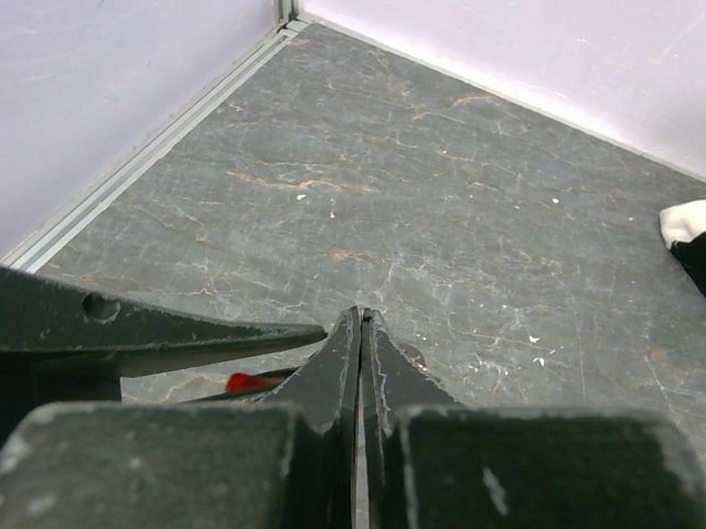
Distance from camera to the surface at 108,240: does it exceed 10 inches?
yes

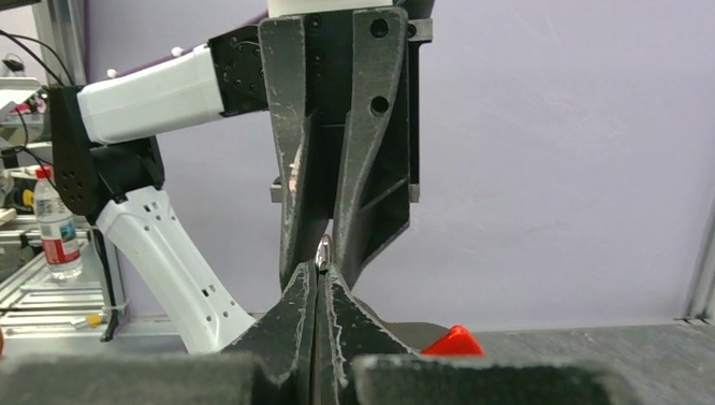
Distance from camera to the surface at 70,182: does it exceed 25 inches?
no

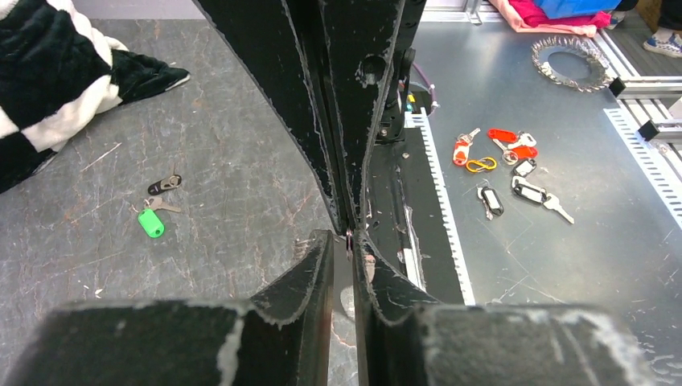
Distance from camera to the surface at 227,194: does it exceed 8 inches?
yes

